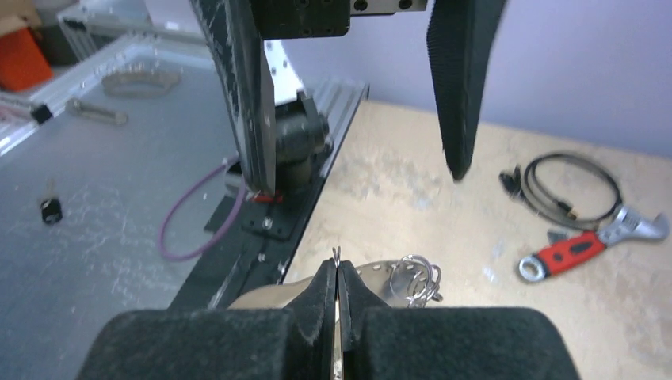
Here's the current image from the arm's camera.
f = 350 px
**Question:** Please report the distance between the lens and the point at (350, 192). Answer in cm. Format: JSON
**Answer:** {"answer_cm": 52.6}

**Question:** please estimate depth for the point at (549, 301)
Answer in cm. Format: JSON
**Answer:** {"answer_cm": 42.1}

**Question:** Can you tell if the point at (593, 58) is closer to the camera than the point at (456, 76)? Format: JSON
**Answer:** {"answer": false}

**Question:** Between the point at (456, 76) and the point at (607, 295), what's the distance (cm)? Format: JSON
**Answer:** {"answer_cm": 46.4}

